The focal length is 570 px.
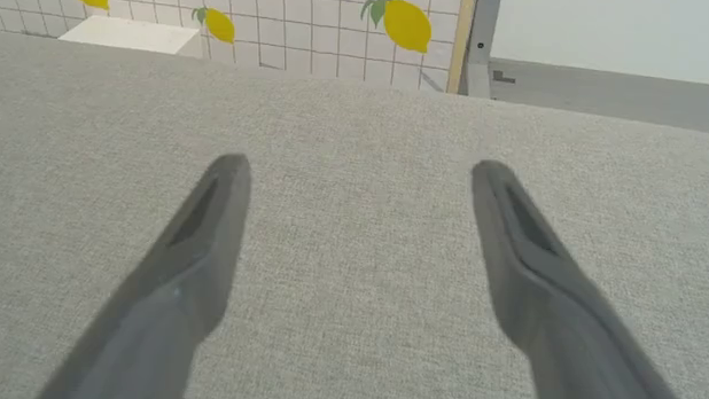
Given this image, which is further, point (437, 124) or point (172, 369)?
point (437, 124)

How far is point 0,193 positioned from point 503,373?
0.283 m

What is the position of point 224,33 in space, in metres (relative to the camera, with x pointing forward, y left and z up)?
(0.992, 0.236, 0.300)

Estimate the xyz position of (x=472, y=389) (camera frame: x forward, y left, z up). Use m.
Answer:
(0.247, -0.048, -0.077)

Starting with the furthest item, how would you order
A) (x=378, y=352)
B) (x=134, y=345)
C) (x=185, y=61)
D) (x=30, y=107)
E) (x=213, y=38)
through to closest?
(x=213, y=38) > (x=185, y=61) > (x=30, y=107) > (x=378, y=352) > (x=134, y=345)

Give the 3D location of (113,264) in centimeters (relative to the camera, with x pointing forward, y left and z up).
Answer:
(28.3, 11.9, -3.2)

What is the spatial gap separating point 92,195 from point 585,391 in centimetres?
30.7

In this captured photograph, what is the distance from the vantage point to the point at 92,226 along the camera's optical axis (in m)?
0.302

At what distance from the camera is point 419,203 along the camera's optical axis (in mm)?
332

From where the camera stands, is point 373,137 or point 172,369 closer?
point 172,369

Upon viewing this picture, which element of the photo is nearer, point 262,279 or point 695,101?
point 262,279

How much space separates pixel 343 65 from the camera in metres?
0.978

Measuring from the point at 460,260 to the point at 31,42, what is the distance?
40.7 centimetres

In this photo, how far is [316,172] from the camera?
34.8 cm

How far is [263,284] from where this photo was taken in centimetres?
28.0

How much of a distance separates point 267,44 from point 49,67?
0.585 metres

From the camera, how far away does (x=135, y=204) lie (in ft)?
1.038

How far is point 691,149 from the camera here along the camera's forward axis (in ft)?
1.306

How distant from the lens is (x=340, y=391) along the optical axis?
9.57 inches

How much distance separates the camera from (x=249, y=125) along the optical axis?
386 mm

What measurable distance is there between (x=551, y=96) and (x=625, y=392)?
1156mm

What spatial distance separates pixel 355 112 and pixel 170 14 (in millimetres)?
723

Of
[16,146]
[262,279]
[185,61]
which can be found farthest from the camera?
[185,61]
